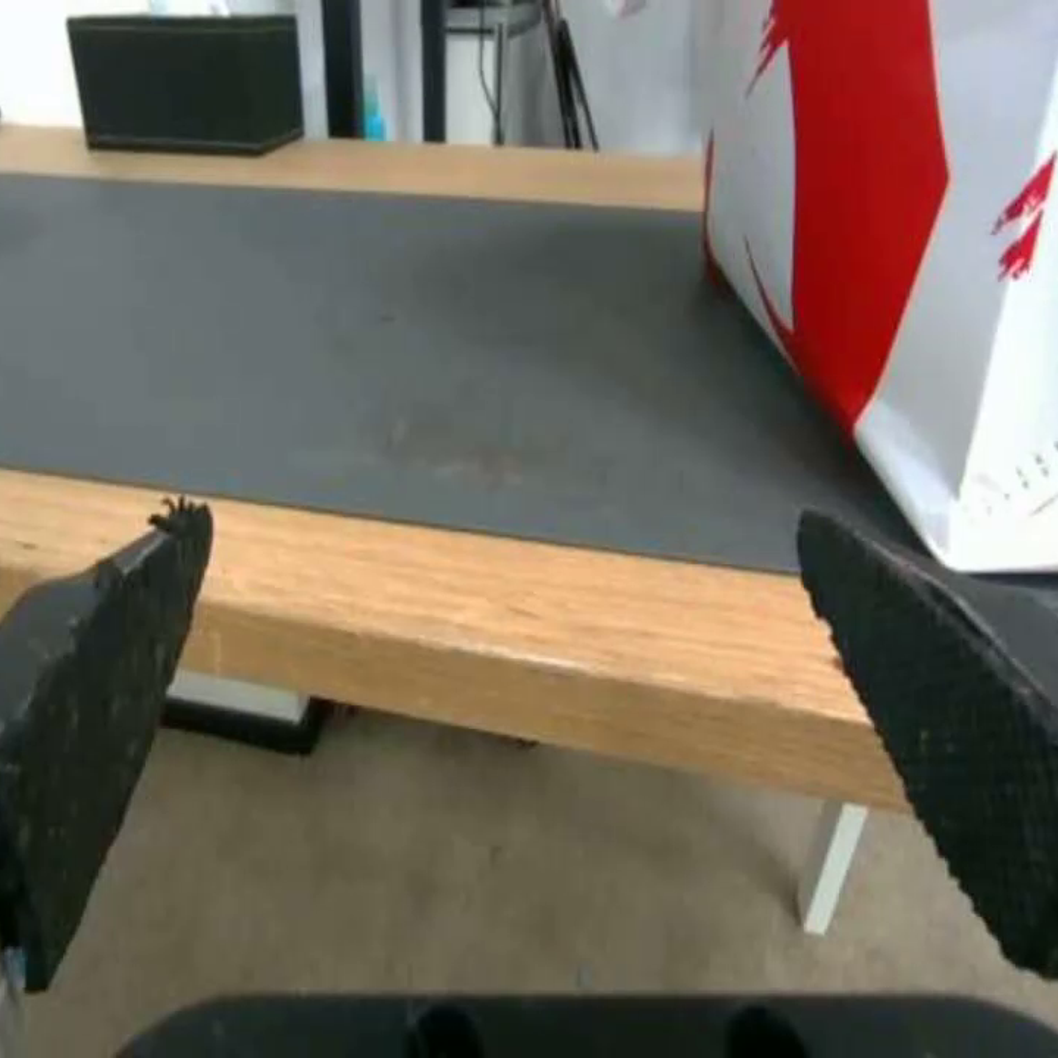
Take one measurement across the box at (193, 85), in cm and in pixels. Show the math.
True size: about 23.1 cm
Edges: (77, 85), (300, 85)
Size in the image = 300 - 77 = 223 px
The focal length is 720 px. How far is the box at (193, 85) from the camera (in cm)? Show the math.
Depth = focal length * true size / size in the image = 720 * 23.1 / 223 = 74.6 cm
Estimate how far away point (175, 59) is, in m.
0.72
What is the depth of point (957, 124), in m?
0.20
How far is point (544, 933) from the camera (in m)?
1.01
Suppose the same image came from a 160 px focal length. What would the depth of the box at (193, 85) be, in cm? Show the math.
Depth = focal length * true size / size in the image = 160 * 23.1 / 223 = 16.6 cm
